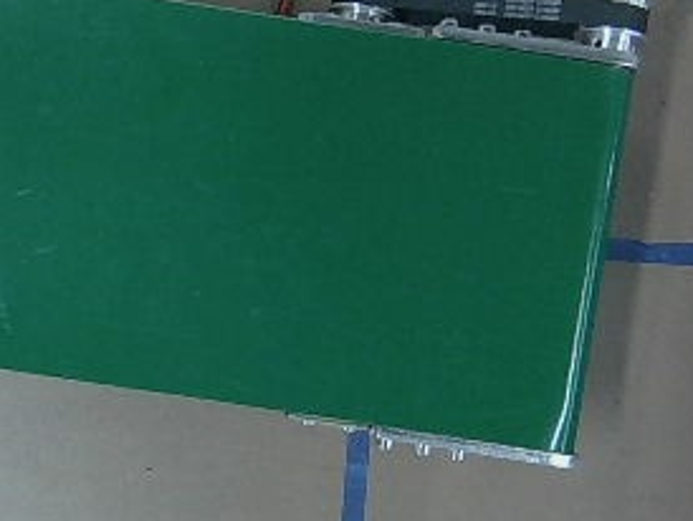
Estimate how far from the lens point x=674, y=289 is. Measure in centimetres.
Answer:
53.4 cm.
What's the range from the camera to point x=355, y=122 in centimetres?
Answer:
45.5 cm.
Camera-wise, point x=284, y=441 or point x=400, y=426, which is closer?
Answer:
Point x=400, y=426.
